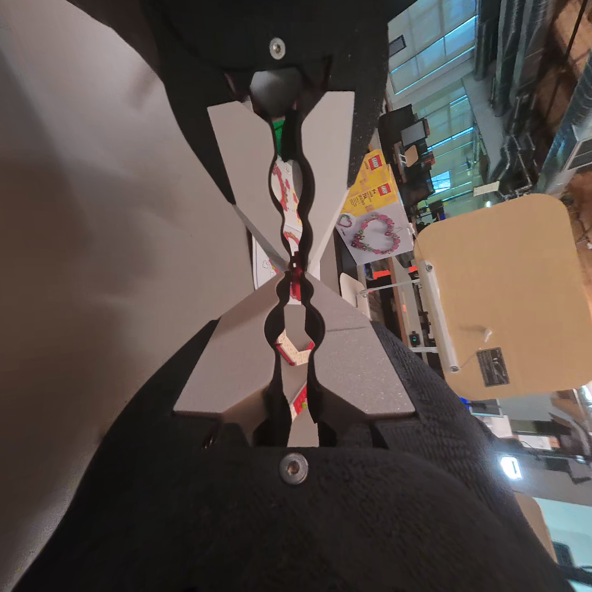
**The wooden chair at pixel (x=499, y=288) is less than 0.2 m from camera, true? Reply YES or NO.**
NO

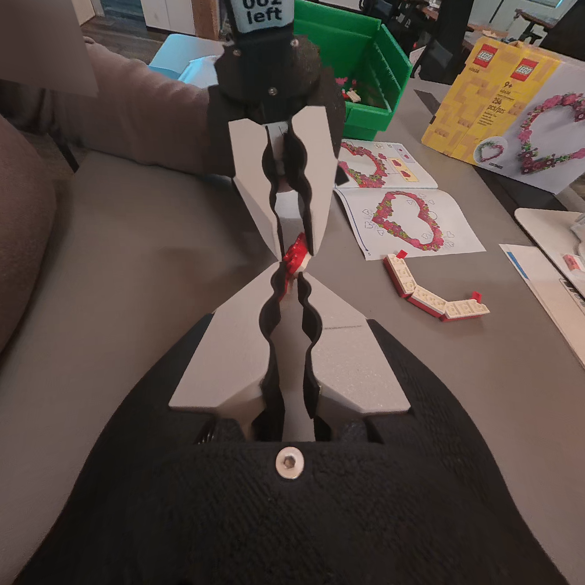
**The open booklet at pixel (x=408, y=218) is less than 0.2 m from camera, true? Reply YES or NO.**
NO

